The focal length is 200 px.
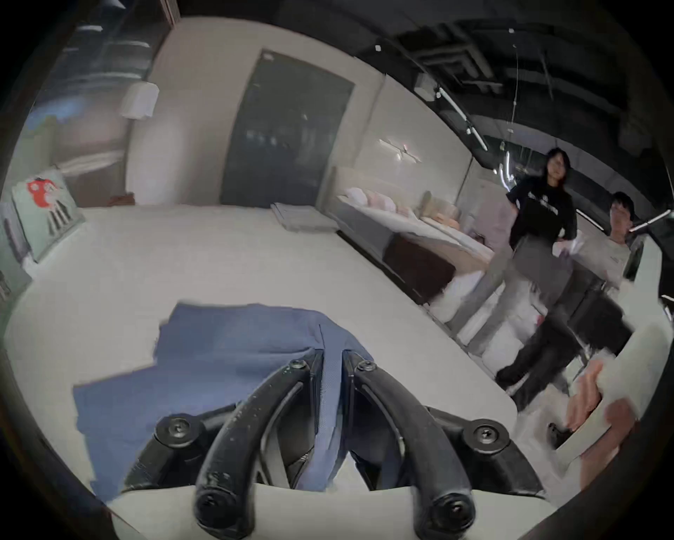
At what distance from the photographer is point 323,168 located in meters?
2.537

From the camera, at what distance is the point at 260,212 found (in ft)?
3.369

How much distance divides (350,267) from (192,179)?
2363 millimetres

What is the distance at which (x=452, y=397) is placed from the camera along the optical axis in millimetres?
362

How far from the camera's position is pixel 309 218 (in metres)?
1.013

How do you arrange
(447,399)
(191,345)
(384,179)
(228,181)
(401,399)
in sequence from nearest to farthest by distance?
(401,399)
(191,345)
(447,399)
(228,181)
(384,179)

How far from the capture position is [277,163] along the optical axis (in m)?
2.235

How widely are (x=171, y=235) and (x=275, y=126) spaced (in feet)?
6.944

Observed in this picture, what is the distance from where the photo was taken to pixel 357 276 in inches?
28.31

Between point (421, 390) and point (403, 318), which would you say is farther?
point (403, 318)

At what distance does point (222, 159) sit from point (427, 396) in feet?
8.851

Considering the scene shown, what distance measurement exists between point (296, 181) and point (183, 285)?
2.453 m

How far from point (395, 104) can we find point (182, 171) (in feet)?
9.946

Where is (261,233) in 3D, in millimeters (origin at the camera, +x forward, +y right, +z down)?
(787, -319, -151)

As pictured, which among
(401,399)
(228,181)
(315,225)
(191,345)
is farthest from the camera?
(228,181)

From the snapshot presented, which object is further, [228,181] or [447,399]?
[228,181]

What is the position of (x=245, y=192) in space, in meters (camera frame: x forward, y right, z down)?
(2.280, -1.187, -0.991)

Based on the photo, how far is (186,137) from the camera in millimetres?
1489

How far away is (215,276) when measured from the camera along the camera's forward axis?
1.524 ft

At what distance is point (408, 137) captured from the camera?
2601mm

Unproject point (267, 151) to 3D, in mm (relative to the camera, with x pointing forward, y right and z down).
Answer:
(2089, -866, -1455)

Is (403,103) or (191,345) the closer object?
(191,345)

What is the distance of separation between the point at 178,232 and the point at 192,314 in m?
0.445
